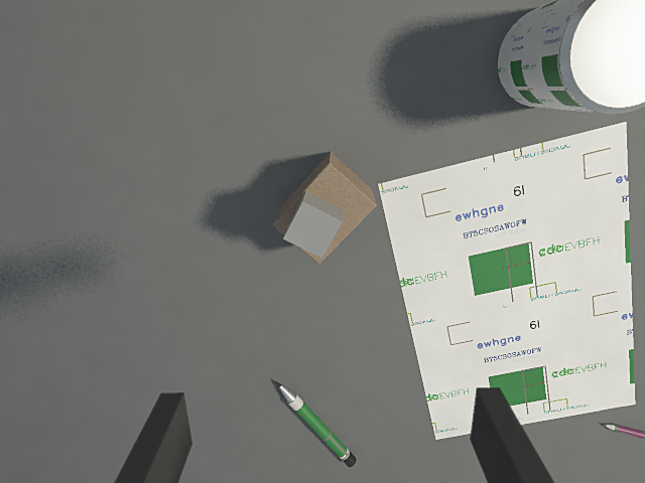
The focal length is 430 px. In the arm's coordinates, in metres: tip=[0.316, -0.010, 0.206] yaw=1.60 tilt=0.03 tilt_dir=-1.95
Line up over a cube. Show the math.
Cube: at (313, 224)
Where the gripper would land: (334, 223)
Error right in the image ≈ -0.014 m
Error up in the image ≈ 0.009 m
Image right, in the arm's axes = (cos(yaw), sin(yaw)) = (cos(1.60), sin(1.60)) = (-0.029, 1.000)
Image up, in the arm's axes = (-sin(yaw), cos(yaw)) = (-1.000, -0.029)
Move = error right * image right + error up * image up = -0.014 * (-0.029, 1.000) + 0.009 * (-1.000, -0.029) = (-0.009, -0.014) m
Goal = tip + move = (0.316, -0.010) + (-0.009, -0.014) = (0.307, -0.024) m
Distance to move = sqrt((-0.009)^2 + (-0.014)^2) = 0.017 m
Lined up to begin with (within 0.02 m)? 0.017 < 0.02, so yes
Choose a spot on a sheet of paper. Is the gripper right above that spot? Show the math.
Sheet of paper: at (520, 278)
Where the gripper would land: (334, 223)
Error right in the image ≈ 0.175 m
Error up in the image ≈ -0.074 m
Image right, in the arm's axes = (cos(yaw), sin(yaw)) = (cos(1.60), sin(1.60)) = (-0.029, 1.000)
Image up, in the arm's axes = (-sin(yaw), cos(yaw)) = (-1.000, -0.029)
Move = error right * image right + error up * image up = 0.175 * (-0.029, 1.000) + (-0.074) * (-1.000, -0.029) = (0.069, 0.177) m
Goal = tip + move = (0.316, -0.010) + (0.069, 0.177) = (0.385, 0.167) m
Distance to move = sqrt(0.069^2 + 0.177^2) = 0.190 m
Lined up (within 0.02 m)? 0.190 >= 0.02, so no
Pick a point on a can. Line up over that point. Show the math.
Can: at (577, 56)
Where the gripper would land: (334, 223)
Error right in the image ≈ 0.139 m
Error up in the image ≈ 0.113 m
Image right, in the arm's axes = (cos(yaw), sin(yaw)) = (cos(1.60), sin(1.60)) = (-0.029, 1.000)
Image up, in the arm's axes = (-sin(yaw), cos(yaw)) = (-1.000, -0.029)
Move = error right * image right + error up * image up = 0.139 * (-0.029, 1.000) + 0.113 * (-1.000, -0.029) = (-0.117, 0.136) m
Goal = tip + move = (0.316, -0.010) + (-0.117, 0.136) = (0.199, 0.126) m
Distance to move = sqrt((-0.117)^2 + 0.136^2) = 0.179 m
Lined up to begin with (within 0.02 m)? 0.179 >= 0.02, so no
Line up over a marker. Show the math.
Marker: at (317, 426)
Where the gripper would land: (334, 223)
Error right in the image ≈ -0.021 m
Error up in the image ≈ -0.241 m
Image right, in the arm's axes = (cos(yaw), sin(yaw)) = (cos(1.60), sin(1.60)) = (-0.029, 1.000)
Image up, in the arm's axes = (-sin(yaw), cos(yaw)) = (-1.000, -0.029)
Move = error right * image right + error up * image up = -0.021 * (-0.029, 1.000) + (-0.241) * (-1.000, -0.029) = (0.242, -0.014) m
Goal = tip + move = (0.316, -0.010) + (0.242, -0.014) = (0.558, -0.024) m
Distance to move = sqrt(0.242^2 + (-0.014)^2) = 0.242 m
Lined up to begin with (within 0.02 m)? 0.242 >= 0.02, so no
